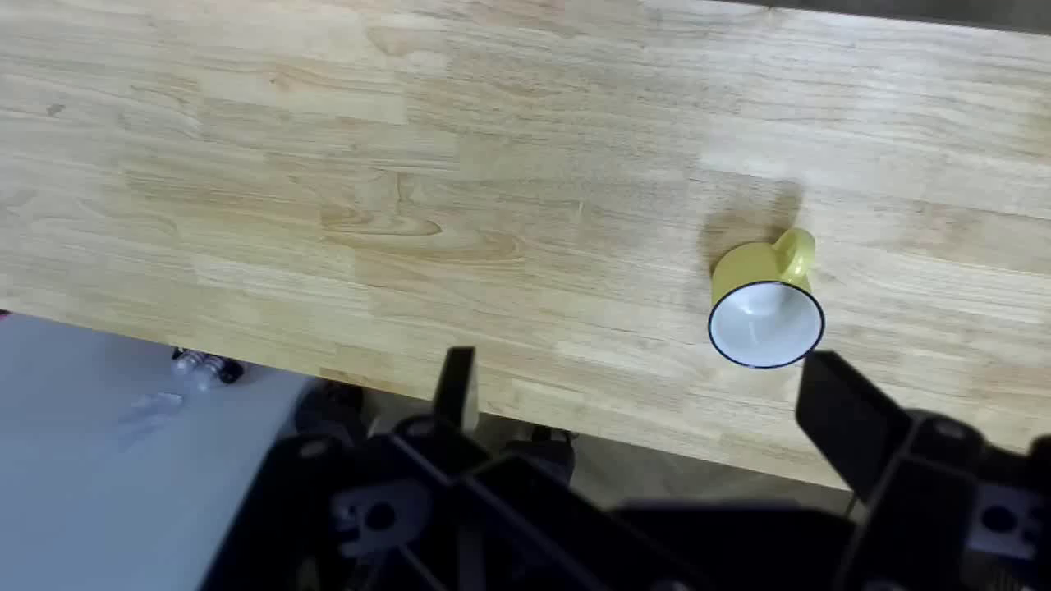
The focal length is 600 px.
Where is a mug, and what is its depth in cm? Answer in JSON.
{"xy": [764, 325], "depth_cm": 57.3}
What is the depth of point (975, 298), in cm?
56.6
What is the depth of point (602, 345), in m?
0.70
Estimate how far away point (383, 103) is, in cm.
59.2
